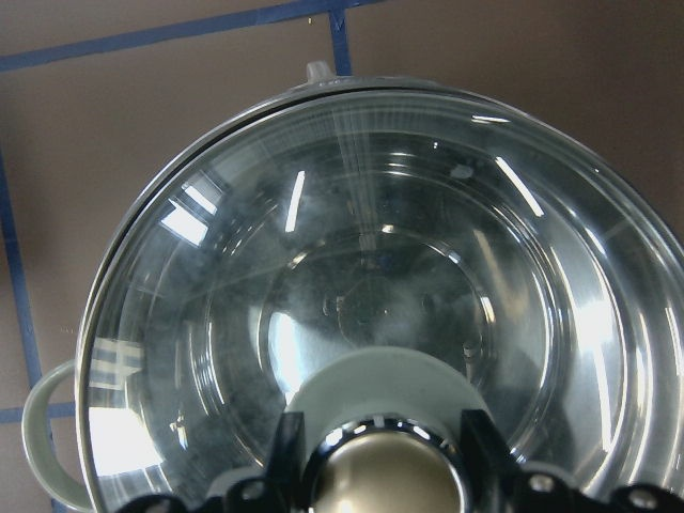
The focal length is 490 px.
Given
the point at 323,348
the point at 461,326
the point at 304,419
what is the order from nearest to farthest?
the point at 304,419 → the point at 461,326 → the point at 323,348

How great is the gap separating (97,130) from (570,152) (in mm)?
288

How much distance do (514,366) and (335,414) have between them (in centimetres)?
14.1

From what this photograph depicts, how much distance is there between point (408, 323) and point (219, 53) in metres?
0.21

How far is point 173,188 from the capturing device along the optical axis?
0.610ft

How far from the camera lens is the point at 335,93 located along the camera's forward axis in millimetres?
179

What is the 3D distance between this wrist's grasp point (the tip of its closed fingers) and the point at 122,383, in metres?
0.11

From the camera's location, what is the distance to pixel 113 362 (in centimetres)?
19.7

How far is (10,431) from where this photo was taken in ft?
1.13

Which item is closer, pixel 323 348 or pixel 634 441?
pixel 634 441

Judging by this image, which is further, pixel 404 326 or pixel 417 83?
pixel 404 326

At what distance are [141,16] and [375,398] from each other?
0.30m

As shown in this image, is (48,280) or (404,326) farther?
(48,280)

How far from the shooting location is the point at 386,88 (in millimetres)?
177

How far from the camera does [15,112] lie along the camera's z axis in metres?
0.33

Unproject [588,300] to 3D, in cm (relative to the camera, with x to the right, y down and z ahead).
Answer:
(10.2, 2.0, 20.9)

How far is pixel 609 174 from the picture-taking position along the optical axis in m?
0.17

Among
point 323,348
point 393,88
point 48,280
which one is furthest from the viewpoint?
point 48,280

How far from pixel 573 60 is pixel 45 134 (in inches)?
13.42

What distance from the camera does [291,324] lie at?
28.2 centimetres

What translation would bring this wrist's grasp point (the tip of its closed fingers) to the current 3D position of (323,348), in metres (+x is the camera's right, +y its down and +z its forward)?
(-0.025, -0.005, 0.124)

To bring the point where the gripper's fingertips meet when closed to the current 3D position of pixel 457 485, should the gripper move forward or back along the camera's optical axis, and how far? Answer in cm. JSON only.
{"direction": "back", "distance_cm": 4.0}

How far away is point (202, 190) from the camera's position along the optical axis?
0.19 m

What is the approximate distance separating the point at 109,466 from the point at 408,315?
0.16 metres

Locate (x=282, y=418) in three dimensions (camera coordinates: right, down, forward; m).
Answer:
(-0.019, 0.047, 0.140)

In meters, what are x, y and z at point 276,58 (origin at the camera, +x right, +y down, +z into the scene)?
(-0.046, -0.123, 0.312)

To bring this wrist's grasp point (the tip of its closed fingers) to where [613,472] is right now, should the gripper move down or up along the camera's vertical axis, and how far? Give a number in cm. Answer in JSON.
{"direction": "down", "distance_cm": 3.0}
